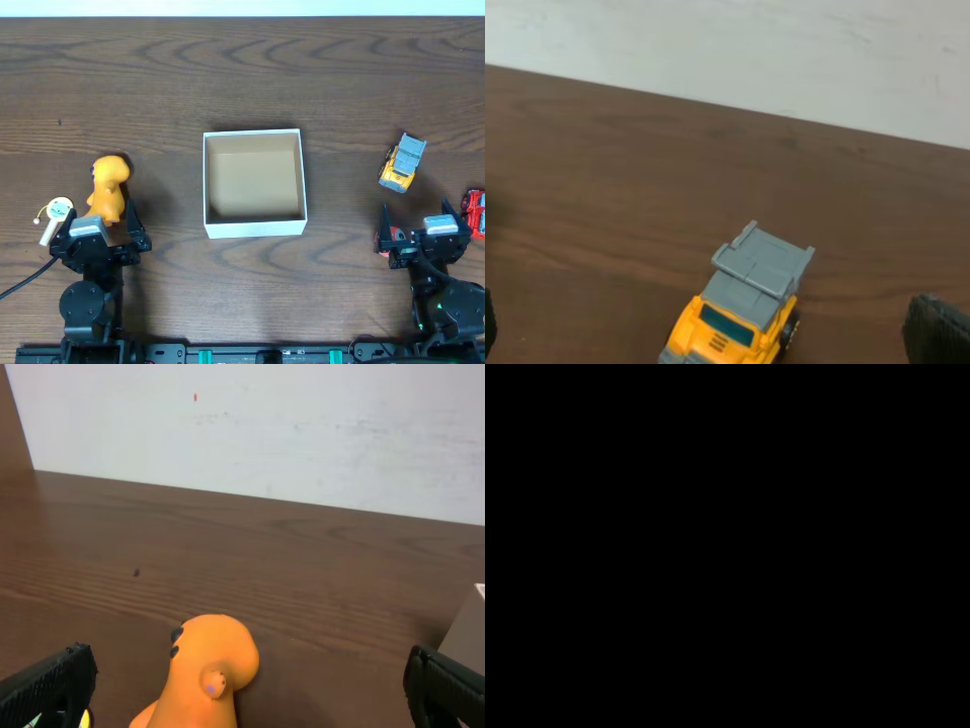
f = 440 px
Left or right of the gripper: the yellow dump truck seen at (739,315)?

right

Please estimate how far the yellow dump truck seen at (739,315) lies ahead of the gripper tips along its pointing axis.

10.6 centimeters

